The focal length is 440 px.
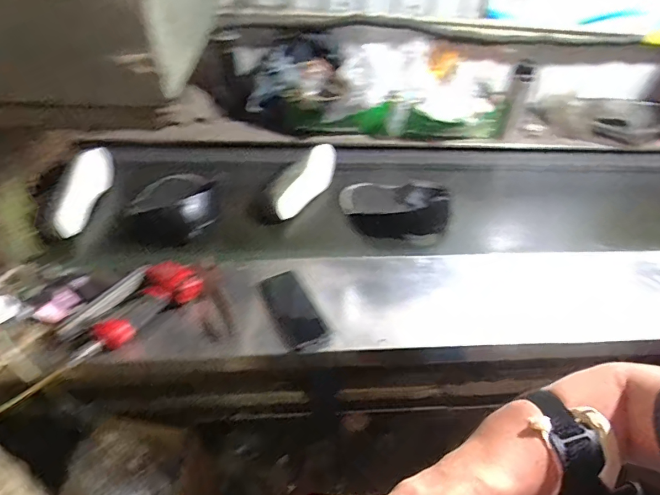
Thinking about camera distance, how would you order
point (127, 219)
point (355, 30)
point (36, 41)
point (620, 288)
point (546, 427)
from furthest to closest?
point (355, 30) > point (127, 219) > point (620, 288) > point (36, 41) > point (546, 427)

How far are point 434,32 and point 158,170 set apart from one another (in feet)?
2.60

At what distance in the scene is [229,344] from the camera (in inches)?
32.35

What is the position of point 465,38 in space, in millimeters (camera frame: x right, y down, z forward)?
(354, -542, 1128)

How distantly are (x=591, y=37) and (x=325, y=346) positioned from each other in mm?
1055

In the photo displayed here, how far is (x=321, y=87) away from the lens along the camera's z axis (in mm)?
1230

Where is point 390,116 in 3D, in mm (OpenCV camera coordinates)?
(170, -366, 1230)

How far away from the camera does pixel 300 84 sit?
48.63 inches

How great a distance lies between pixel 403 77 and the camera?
1229 mm

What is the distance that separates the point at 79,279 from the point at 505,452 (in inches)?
32.80

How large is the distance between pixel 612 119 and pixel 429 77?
0.55m

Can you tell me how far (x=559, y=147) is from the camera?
4.165 feet

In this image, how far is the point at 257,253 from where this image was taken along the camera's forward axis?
104.2 centimetres

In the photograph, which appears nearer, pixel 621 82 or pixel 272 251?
pixel 272 251

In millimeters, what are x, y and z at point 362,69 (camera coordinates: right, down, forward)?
(88, -466, 1162)

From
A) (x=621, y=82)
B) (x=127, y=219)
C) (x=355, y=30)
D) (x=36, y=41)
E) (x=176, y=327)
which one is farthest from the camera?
(x=621, y=82)

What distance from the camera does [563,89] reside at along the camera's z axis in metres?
1.37

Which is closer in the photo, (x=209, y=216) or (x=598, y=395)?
(x=598, y=395)

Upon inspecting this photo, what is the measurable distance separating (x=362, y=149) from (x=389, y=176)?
116 mm

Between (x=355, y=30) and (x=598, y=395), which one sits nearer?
(x=598, y=395)

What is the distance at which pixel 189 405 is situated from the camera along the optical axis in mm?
1398

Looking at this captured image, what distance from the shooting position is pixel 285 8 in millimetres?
1185

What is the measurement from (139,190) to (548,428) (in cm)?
103.9
